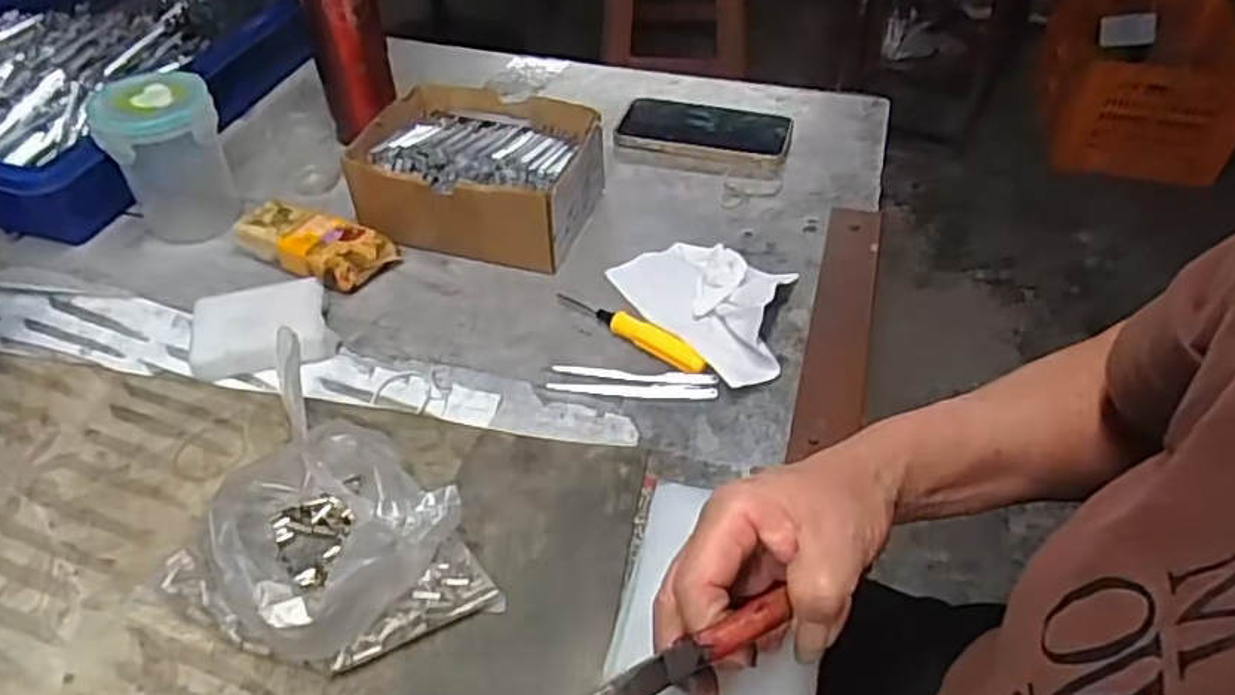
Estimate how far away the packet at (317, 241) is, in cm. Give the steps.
Edge pixels: (241, 216), (382, 271)
True span across the line of sight ≈ 11.0 cm
Apparent span = √((382 - 241)² + (271 - 216)²) = 151 px
Focal length ≈ 840 px
Distance from the camera = focal length × true span / apparent span = 840 × 11.0 / 151 = 61.2 cm
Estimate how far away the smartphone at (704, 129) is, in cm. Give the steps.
Edge pixels: (619, 121), (789, 143)
True span across the line of sight ≈ 15.1 cm
Apparent span = √((789 - 619)² + (143 - 121)²) = 171 px
Distance from the camera = focal length × true span / apparent span = 840 × 15.1 / 171 = 74.2 cm
